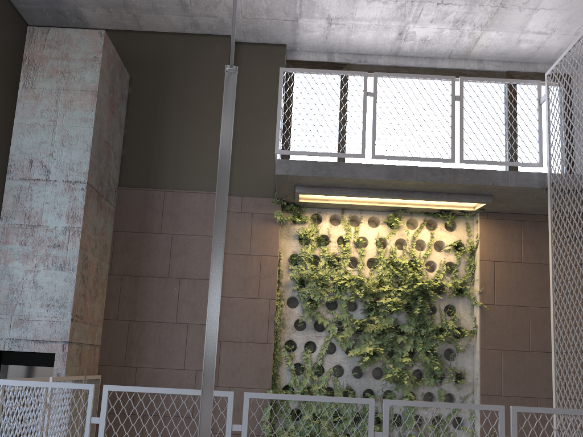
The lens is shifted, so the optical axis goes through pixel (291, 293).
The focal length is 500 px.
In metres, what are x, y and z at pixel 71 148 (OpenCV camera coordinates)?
(-2.18, -1.44, 4.95)

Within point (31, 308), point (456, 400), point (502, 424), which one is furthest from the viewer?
point (456, 400)

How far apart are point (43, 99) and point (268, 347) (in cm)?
344

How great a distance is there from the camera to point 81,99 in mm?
5030

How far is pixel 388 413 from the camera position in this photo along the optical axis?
3.45 metres

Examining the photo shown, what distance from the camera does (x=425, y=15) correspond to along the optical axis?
553 centimetres

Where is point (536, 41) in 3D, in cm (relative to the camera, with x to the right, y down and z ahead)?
(288, -296, 586)

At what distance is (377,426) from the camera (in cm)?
551

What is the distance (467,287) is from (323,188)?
2.09 m

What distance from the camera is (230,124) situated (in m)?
2.56

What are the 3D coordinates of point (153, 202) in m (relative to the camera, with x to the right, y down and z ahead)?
(-1.58, -1.04, 5.70)

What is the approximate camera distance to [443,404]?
346 centimetres

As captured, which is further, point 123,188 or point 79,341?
point 123,188

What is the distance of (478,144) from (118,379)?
199 inches

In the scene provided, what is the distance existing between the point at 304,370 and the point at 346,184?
6.93 feet

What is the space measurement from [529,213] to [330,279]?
241 cm

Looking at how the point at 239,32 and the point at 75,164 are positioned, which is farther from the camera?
the point at 239,32

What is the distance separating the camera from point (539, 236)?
5739 mm

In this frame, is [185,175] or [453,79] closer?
[453,79]

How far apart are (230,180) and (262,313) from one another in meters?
1.63

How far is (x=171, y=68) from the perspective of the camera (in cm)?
596

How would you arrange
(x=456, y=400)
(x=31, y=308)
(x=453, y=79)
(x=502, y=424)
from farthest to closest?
(x=456, y=400) → (x=453, y=79) → (x=31, y=308) → (x=502, y=424)

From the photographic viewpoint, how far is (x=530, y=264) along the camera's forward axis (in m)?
5.69
